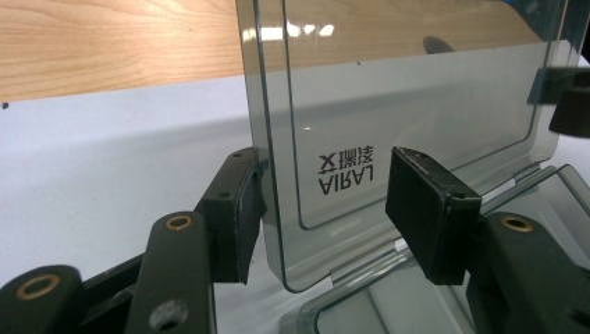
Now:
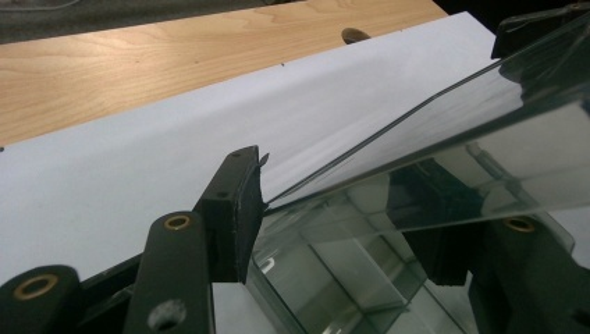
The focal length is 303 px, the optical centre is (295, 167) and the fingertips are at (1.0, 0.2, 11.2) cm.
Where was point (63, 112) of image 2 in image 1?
[94, 73]
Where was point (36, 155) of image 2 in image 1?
[46, 121]
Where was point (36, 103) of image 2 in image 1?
[66, 57]
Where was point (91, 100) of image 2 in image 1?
[128, 65]
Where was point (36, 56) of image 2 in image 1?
[79, 3]
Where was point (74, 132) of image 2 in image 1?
[98, 101]
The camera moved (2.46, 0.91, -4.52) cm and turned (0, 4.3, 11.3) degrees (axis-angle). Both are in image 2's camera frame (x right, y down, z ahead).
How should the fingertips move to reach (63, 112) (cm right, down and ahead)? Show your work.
Match in image 1: (94, 73)
Lens distortion: small
Without the rotation = (94, 73) rotated by (0, -4.3, -11.3) degrees = (44, 113)
Disparity in x = 44 - 63 = -19 px
Pixels from centre = 44 - 295 = -251 px
Depth = (focal length * move right - pixels from centre * move ahead) / disparity = (303 * 2.46 - (-251) * (-4.52)) / (-19) = (745.38 - 1134.52) / (-19) = -389.14 / (-19) = 20.5 cm
Right of the camera ≈ -15.9 cm
Down from the camera ≈ -3.7 cm
From the fingertips = (right, down, depth) - fingertips = (-15.9, -3.7, 20.5) - (1.0, 0.2, 11.2) = (-16.9, -3.9, 9.3) cm
Between the fingers? no
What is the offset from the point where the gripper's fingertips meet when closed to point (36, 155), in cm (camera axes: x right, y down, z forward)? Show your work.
Match in image 1: (46, 121)
Lens distortion: small
Without the rotation = (46, 121) rotated by (0, -4.3, -11.3) degrees = (1, 173)
Disparity in x = 1 - 36 = -35 px
Pixels from centre = 1 - 295 = -294 px
Depth = (focal length * move right - pixels from centre * move ahead) / disparity = (303 * 2.46 - (-294) * (-4.52)) / (-35) = (745.38 - 1328.88) / (-35) = -583.5 / (-35) = 16.7 cm
Right of the camera = (x - centre x) * depth / focal length = (36 - 295) * 16.7 / 303 = -14.3 cm
Down from the camera = (y - centre y) * depth / focal length = (155 - 167) * 16.7 / 303 = -0.7 cm
From the fingertips = (right, down, depth) - fingertips = (-14.3, -0.7, 16.7) - (1.0, 0.2, 11.2) = (-15.3, -0.9, 5.5) cm
Between the fingers? no
